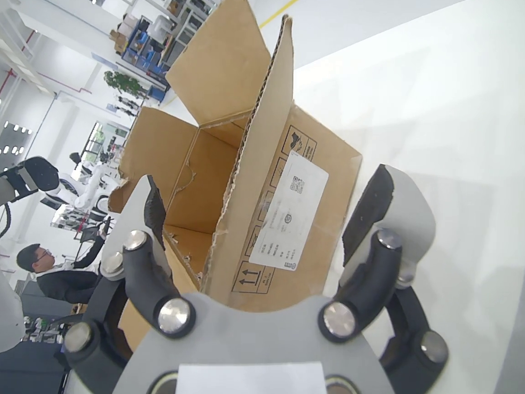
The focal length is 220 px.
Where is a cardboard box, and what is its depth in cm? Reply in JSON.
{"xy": [216, 173], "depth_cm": 54.1}
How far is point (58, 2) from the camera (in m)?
3.88
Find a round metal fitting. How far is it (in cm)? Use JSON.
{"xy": [78, 336], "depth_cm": 5.4}
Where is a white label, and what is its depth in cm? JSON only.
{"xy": [281, 240], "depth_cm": 23.9}
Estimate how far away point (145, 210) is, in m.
0.09
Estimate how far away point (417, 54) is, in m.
0.33
